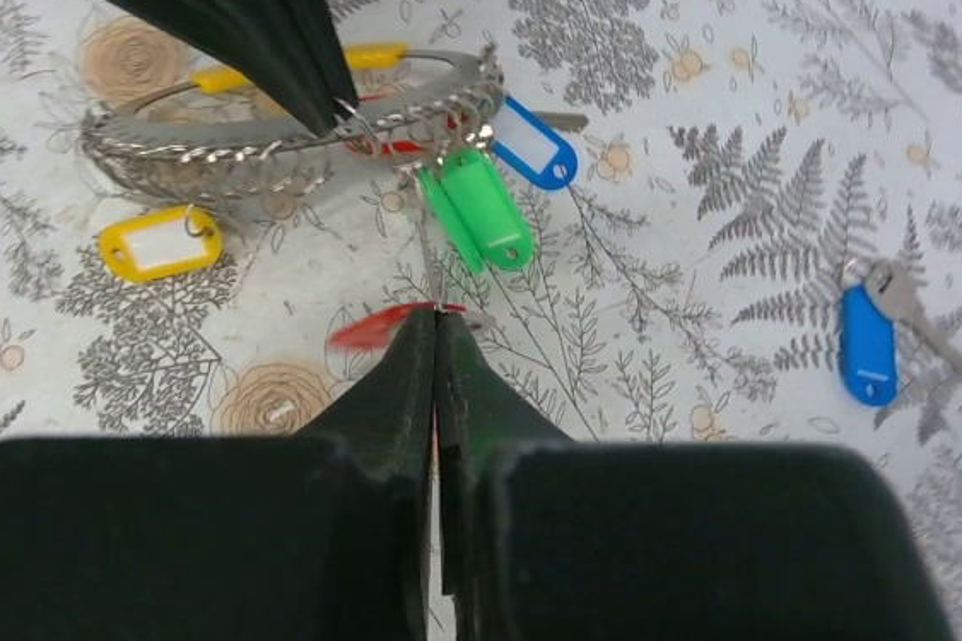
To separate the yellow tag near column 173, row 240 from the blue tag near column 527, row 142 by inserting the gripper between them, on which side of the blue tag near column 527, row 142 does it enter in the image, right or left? Left
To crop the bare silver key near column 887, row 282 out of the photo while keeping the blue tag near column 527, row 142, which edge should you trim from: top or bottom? Bottom
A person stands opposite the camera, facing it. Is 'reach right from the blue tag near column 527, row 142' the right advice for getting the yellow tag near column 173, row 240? Yes
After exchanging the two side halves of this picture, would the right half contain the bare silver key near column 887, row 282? No
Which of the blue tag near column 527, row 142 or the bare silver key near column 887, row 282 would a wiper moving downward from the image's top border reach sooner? The blue tag
